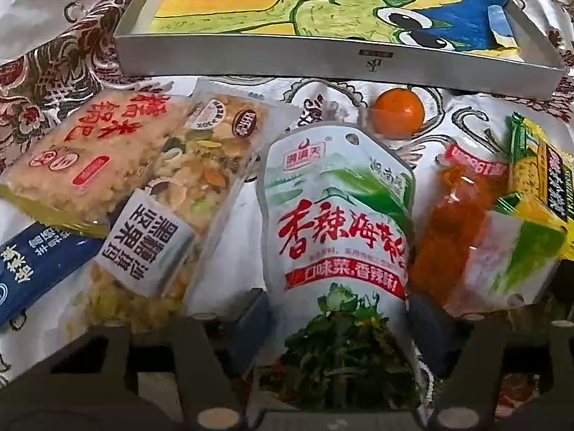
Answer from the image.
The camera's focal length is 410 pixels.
**Using column numbers that increase to the right, is the column of the blue sachet at pixel [22, 275] the bigger number compared with the small orange at pixel [398, 111]?**
no

**Would it be false to say the nut bar pack at pixel [182, 197] is to the left of the rice cracker pack at pixel [87, 154] from the camera's view?**
yes

**If the rice cracker pack at pixel [87, 154] and the small orange at pixel [398, 111] exchange spots in this image, where does the rice cracker pack at pixel [87, 154] sit relative to the small orange at pixel [398, 111], right or left?**
right

**Would the nut bar pack at pixel [182, 197] sit on the right once the photo is rotated through 180 degrees?**
yes

**Would shoving the blue sachet at pixel [22, 275] rightward bring it closer to the middle of the picture?**
yes

